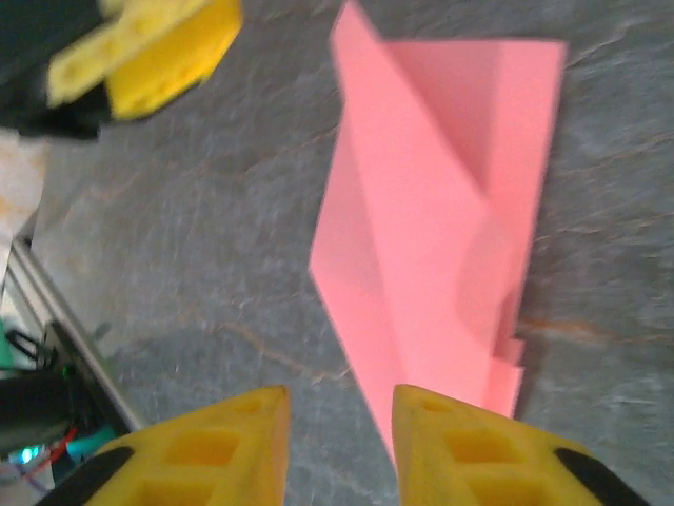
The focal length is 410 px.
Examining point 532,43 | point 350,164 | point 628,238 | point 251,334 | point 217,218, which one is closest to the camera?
point 628,238

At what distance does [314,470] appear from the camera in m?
0.195

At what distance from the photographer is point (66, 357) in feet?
1.260

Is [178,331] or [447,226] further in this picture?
[178,331]

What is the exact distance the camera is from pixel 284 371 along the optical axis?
0.211 m

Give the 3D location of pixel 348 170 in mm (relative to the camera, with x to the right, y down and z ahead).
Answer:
(3, -37, 194)

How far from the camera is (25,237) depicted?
1.746 feet

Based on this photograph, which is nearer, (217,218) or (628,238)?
(628,238)

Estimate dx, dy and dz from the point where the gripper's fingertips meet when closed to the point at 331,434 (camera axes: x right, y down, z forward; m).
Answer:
(-0.005, 0.050, 0.096)

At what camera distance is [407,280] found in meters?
0.170

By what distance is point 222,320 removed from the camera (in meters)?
0.247

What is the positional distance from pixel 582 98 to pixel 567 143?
0.015 meters

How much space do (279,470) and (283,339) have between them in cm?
13.4

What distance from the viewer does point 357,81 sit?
194 mm

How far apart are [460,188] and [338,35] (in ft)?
0.349

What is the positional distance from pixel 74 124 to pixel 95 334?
0.265 metres

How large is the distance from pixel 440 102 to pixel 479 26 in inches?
1.22

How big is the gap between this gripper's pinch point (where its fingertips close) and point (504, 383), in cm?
7.5

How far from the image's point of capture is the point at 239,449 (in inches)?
2.54

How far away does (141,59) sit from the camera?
15.4 cm

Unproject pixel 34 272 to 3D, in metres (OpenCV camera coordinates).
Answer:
(-0.369, 0.027, 0.489)

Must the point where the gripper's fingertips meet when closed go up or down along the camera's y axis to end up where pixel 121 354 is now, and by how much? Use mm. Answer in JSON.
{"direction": "down", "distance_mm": 49}

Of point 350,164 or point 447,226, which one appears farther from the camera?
point 350,164

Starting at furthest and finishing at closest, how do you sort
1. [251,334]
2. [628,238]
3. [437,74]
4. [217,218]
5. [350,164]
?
[217,218] > [251,334] > [350,164] > [437,74] > [628,238]

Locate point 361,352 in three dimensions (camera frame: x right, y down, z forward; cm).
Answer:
(0.9, 4.5, 18.2)

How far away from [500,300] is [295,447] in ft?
0.416

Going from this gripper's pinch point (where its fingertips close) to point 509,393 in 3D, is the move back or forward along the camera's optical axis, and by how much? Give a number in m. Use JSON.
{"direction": "forward", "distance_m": 0.048}
